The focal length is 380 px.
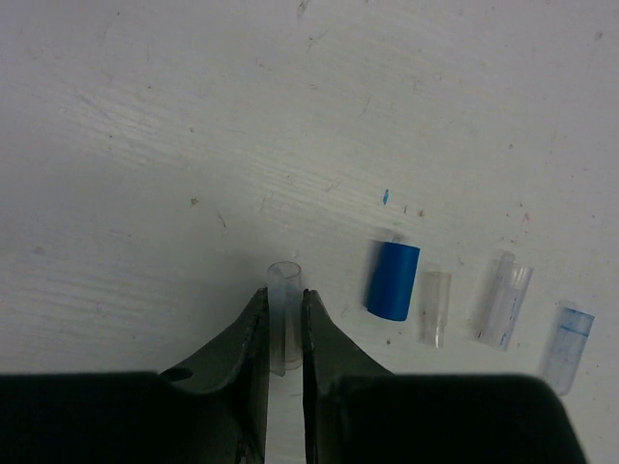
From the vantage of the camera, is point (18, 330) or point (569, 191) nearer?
point (18, 330)

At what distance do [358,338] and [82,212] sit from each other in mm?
118

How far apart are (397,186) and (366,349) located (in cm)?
7.2

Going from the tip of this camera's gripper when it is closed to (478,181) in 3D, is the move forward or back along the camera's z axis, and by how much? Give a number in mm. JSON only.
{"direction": "forward", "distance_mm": 22}

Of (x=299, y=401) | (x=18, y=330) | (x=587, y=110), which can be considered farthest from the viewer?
(x=587, y=110)

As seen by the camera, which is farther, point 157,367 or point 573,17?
point 573,17

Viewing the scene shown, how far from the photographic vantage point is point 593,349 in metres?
0.195

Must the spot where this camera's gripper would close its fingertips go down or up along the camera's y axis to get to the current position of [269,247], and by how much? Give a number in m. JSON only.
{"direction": "up", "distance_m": 0.019}

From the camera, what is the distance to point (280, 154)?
0.485 ft

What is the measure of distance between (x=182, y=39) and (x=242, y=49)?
0.022m

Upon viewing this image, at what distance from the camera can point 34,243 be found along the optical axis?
130mm

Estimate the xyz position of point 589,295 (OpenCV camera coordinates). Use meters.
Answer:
(0.141, 0.031, 0.191)

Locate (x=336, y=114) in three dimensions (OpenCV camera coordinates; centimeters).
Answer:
(0.8, -4.9, 15.2)

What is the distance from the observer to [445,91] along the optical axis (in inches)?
6.39

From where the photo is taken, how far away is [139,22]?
0.434 feet

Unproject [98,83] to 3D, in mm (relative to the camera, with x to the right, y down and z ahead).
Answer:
(-76, -53, 131)

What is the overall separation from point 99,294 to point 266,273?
61 millimetres

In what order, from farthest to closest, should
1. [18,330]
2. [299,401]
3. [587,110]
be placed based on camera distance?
[587,110] → [299,401] → [18,330]

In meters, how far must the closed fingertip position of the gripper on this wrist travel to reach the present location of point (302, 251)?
0.018

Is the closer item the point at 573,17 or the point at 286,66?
the point at 286,66

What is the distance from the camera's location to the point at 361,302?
161mm

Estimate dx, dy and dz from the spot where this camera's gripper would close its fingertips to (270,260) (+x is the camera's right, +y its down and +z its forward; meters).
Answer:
(-0.010, -0.014, 0.002)

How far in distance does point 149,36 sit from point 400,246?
0.399 feet

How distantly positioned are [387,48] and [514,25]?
6.3 centimetres

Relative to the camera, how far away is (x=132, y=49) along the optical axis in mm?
132

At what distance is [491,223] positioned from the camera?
17.4 cm

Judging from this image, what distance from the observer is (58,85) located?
128 millimetres
